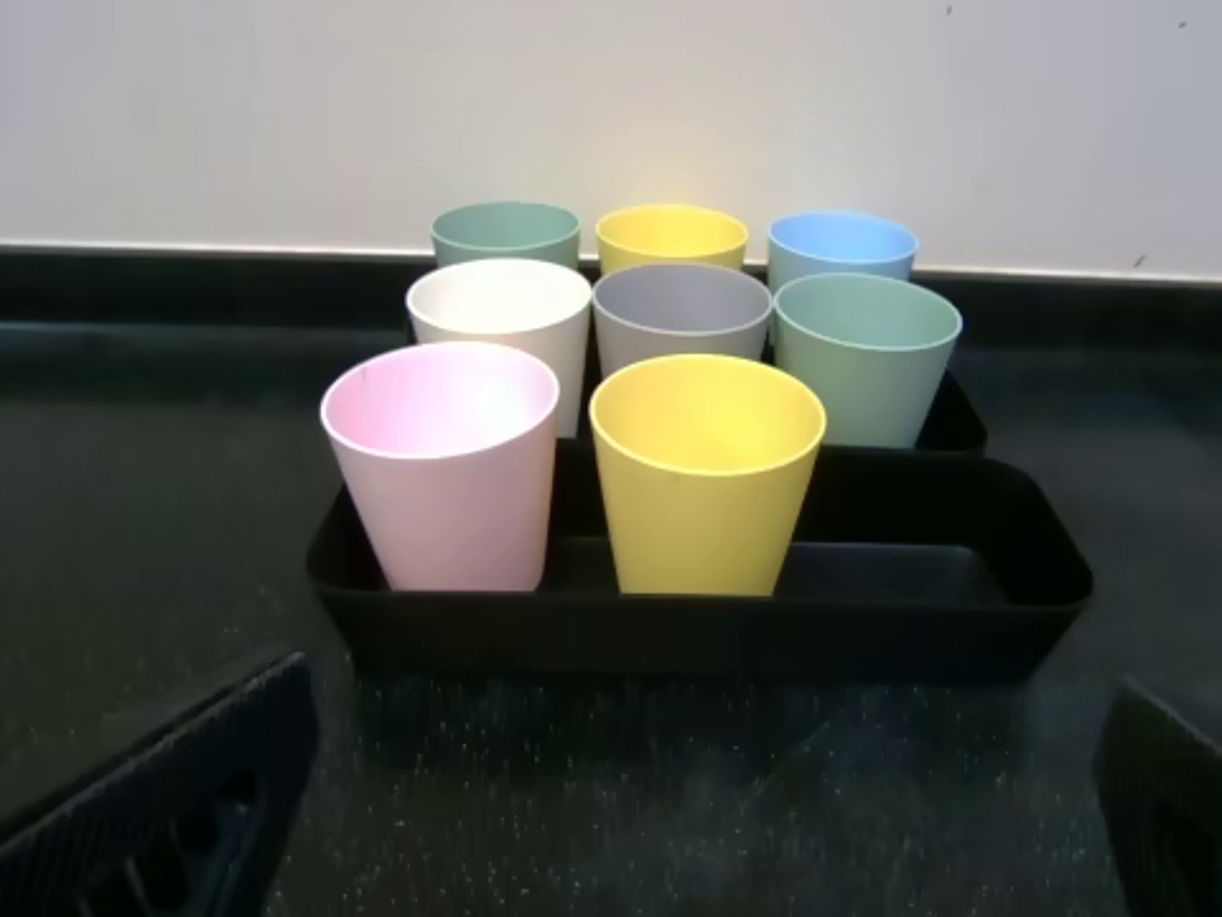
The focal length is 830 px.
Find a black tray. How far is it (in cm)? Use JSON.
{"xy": [938, 574], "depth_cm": 32.8}
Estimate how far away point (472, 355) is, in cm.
28.7
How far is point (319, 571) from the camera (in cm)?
26.7
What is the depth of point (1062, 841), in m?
0.24
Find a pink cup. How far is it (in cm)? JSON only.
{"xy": [441, 469], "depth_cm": 24.5}
